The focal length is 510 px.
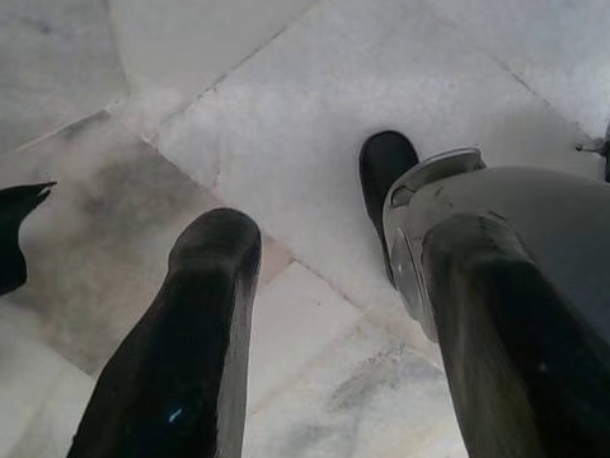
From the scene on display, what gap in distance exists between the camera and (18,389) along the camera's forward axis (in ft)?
2.241

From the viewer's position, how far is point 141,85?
0.577 m

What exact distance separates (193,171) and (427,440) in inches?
17.35

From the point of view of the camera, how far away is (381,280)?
1.985ft

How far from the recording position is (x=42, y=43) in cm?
57.5

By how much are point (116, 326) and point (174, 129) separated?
0.260m

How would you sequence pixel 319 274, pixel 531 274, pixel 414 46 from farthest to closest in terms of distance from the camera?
pixel 319 274, pixel 414 46, pixel 531 274

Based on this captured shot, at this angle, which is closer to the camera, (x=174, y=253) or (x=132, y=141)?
(x=174, y=253)

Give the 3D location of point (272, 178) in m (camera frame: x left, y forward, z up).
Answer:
(0.037, 0.590, 0.057)

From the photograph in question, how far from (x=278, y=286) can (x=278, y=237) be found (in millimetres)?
61

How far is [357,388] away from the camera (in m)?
0.638

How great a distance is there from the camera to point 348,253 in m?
0.601

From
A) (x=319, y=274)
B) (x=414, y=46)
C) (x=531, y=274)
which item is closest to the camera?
(x=531, y=274)

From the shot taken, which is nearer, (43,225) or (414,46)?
(414,46)

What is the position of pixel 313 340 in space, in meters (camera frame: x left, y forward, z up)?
(-0.010, 0.629, -0.136)

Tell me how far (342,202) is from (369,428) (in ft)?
0.949

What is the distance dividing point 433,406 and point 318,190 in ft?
0.996

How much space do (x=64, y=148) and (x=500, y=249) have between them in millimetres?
617

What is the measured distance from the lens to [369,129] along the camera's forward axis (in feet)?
1.873

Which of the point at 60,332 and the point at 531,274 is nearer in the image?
the point at 531,274

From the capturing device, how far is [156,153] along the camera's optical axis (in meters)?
0.593

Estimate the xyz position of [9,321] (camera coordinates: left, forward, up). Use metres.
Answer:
(0.381, 0.656, -0.119)

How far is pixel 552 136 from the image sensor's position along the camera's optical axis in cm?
56.2
